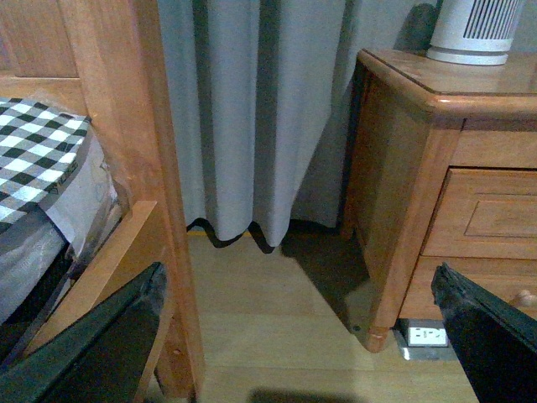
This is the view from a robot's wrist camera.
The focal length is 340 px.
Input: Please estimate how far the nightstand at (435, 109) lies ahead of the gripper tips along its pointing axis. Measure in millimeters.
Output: 310mm
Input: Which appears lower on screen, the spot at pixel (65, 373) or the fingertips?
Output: The spot at pixel (65, 373)
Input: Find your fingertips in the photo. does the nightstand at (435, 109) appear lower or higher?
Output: Higher
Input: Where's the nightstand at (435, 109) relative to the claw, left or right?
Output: Right
